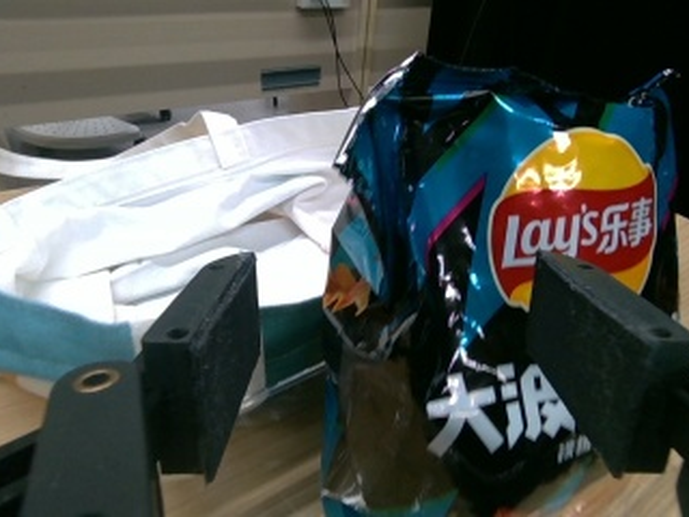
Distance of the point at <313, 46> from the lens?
Roughly 1464 mm
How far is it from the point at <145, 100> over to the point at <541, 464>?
Roughly 1432 mm
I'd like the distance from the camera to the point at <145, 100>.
Roughly 1320 mm
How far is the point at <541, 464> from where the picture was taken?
Roughly 133 mm
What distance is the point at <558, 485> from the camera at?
Roughly 133 mm
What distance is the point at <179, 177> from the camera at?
Roughly 365 mm
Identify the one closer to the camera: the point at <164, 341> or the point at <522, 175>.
The point at <164, 341>
